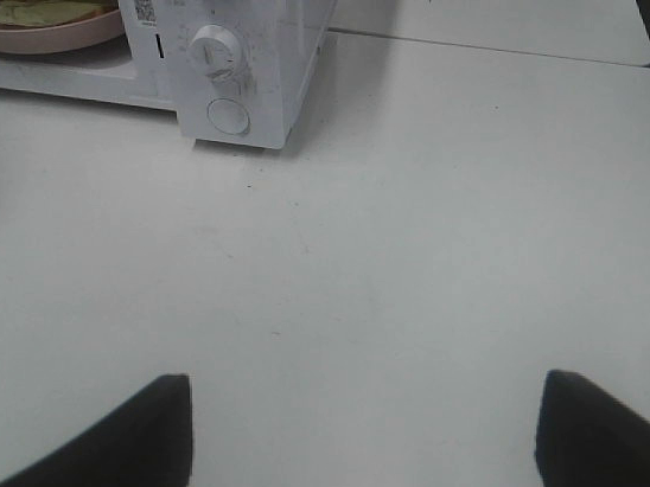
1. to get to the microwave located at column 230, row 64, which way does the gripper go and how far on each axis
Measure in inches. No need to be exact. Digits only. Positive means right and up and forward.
-4, 2, 15
